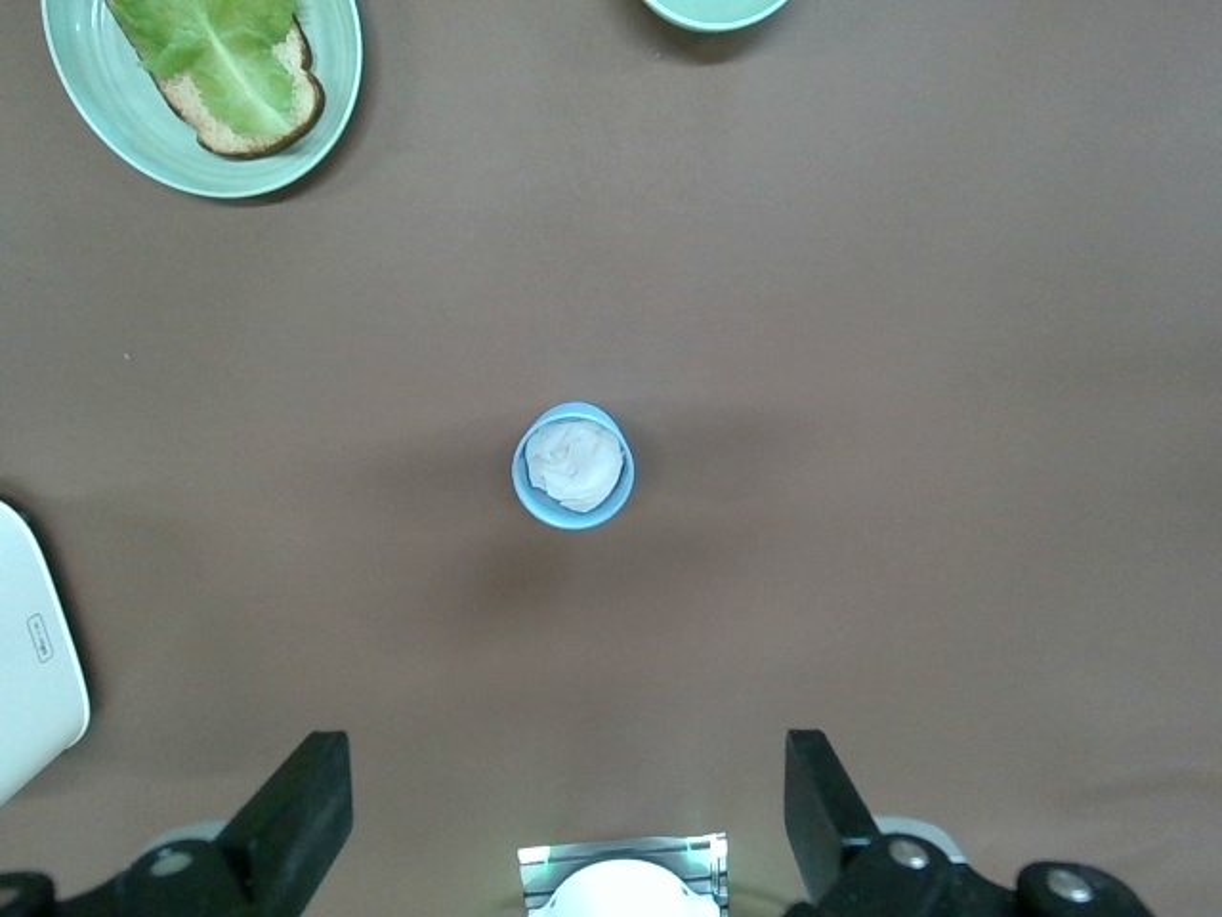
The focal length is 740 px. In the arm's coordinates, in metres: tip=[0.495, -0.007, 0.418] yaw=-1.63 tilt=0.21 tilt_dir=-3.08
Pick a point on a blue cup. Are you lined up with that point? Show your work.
Blue cup: pixel (537, 501)
Spot straight below the gripper: (586, 413)
Gap right in the picture ≈ -0.036 m
Gap up in the picture ≈ -0.061 m
Picture right, in the arm's axes = (cos(yaw), sin(yaw)) = (cos(-1.63), sin(-1.63)) = (-0.059, -0.998)
Picture up, in the arm's axes = (-sin(yaw), cos(yaw)) = (0.998, -0.059)
Move = gap right × picture right + gap up × picture up = -0.036 × (-0.059, -0.998) + (-0.061) × (0.998, -0.059) = (-0.059, 0.040) m
Target = tip + move = (0.495, -0.007) + (-0.059, 0.040) = (0.436, 0.033) m
Distance to move = √((-0.059)² + 0.040²) = 0.071 m
Lined up (within 0.02 m)? 0.071 ≥ 0.02, so no
